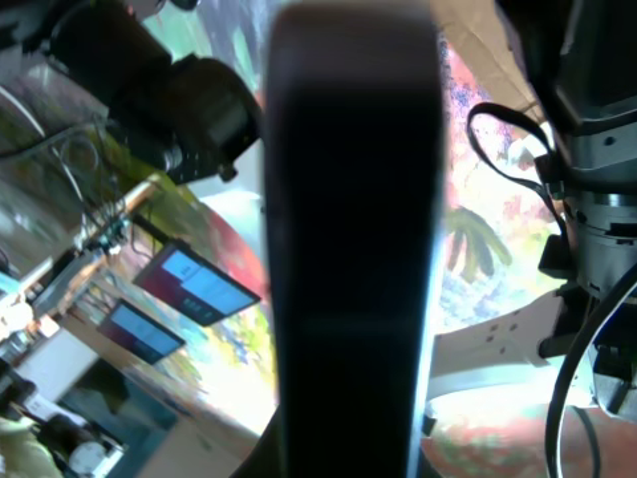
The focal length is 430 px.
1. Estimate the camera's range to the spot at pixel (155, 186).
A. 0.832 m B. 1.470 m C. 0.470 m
B. 1.470 m
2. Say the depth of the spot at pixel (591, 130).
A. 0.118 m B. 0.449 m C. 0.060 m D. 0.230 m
A. 0.118 m
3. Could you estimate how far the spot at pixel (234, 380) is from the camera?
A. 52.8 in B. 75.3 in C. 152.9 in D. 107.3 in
D. 107.3 in
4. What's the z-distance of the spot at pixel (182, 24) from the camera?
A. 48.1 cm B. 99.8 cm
B. 99.8 cm
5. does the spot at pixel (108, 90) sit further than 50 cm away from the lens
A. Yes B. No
B. No
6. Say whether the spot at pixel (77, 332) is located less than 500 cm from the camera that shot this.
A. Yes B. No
A. Yes
